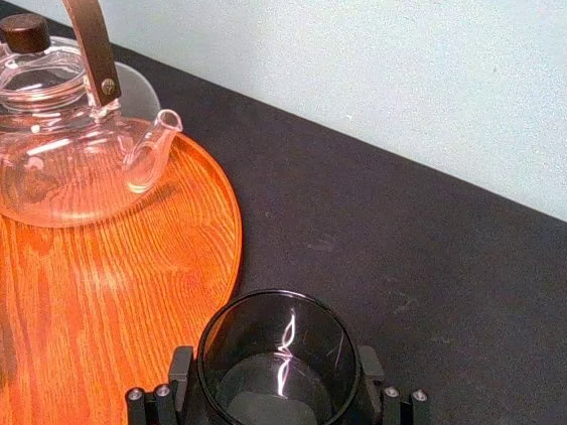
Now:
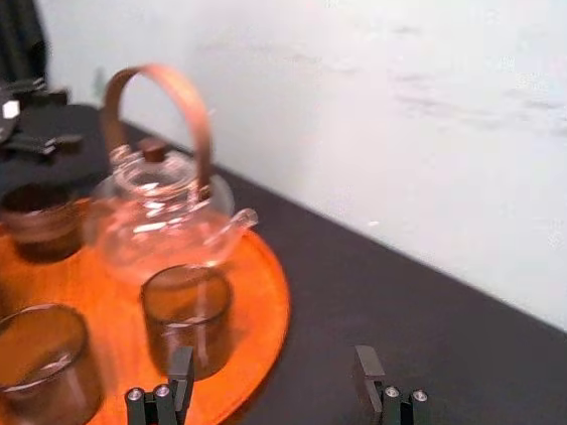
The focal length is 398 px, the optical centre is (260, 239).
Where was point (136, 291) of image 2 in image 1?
[45, 235]
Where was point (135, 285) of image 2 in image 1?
[43, 227]
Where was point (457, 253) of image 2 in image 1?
[453, 145]
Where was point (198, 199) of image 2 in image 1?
[101, 101]
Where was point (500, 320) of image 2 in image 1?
[505, 226]
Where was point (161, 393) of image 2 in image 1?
on the gripper
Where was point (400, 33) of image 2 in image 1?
out of view
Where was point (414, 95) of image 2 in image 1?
out of view
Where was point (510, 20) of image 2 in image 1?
out of view
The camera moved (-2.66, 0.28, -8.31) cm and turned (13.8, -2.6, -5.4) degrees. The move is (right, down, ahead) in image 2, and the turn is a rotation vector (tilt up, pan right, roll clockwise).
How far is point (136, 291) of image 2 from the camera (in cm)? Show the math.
Same point in image 1: (45, 235)
Lens distortion: small
Corrected for the turn = (45, 235) rotated by (-13.8, 2.6, 5.4) degrees = (60, 312)
Disparity in x = 60 - 136 = -76 px
Pixels from centre = 60 - 260 = -200 px
Depth = (focal length * move right - pixels from centre * move ahead) / disparity = (398 * (-2.66) - (-200) * (-8.31)) / (-76) = (-1058.68 - 1662) / (-76) = -2720.68 / (-76) = 35.8 cm
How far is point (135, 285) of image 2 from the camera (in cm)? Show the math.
Same point in image 1: (43, 227)
Lens distortion: small
Corrected for the turn = (43, 227) rotated by (-13.8, 2.6, 5.4) degrees = (60, 303)
Disparity in x = 60 - 135 = -75 px
Pixels from centre = 60 - 260 = -200 px
Depth = (focal length * move right - pixels from centre * move ahead) / disparity = (398 * (-2.66) - (-200) * (-8.31)) / (-75) = (-1058.68 - 1662) / (-75) = -2720.68 / (-75) = 36.3 cm
